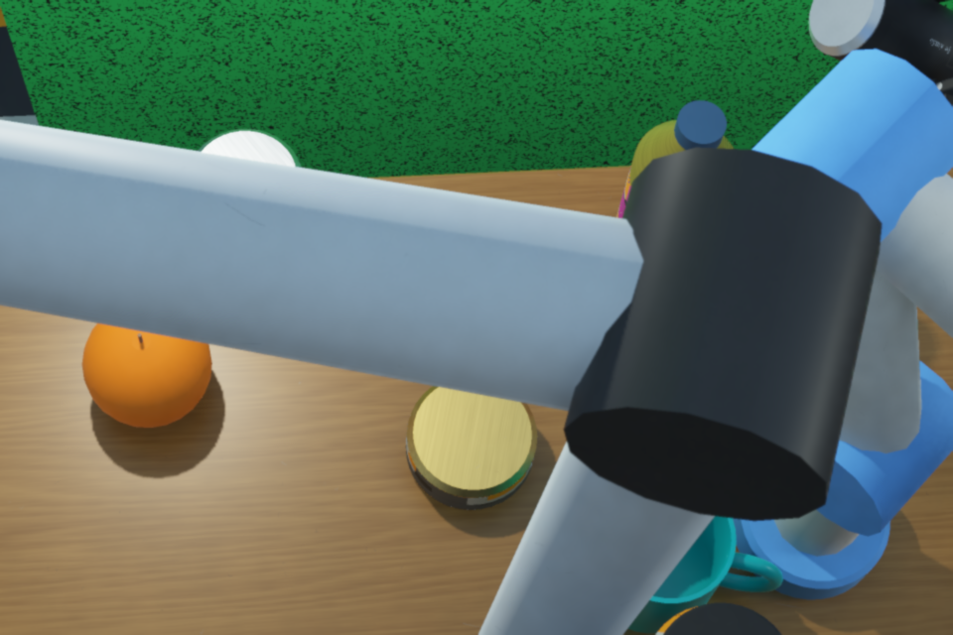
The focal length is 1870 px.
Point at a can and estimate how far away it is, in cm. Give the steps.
Location: (470, 447)
Opposite edges: (406, 440), (531, 463)
Apparent span = √((531 - 406)² + (463 - 440)²) = 127 px
Actual span ≈ 8.2 cm
Depth = focal length × actual span / apparent span = 1870 × 8.2 / 127 = 120.7 cm
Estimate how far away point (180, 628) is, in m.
1.182
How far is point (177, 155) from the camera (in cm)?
54.7
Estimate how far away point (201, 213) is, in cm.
52.8
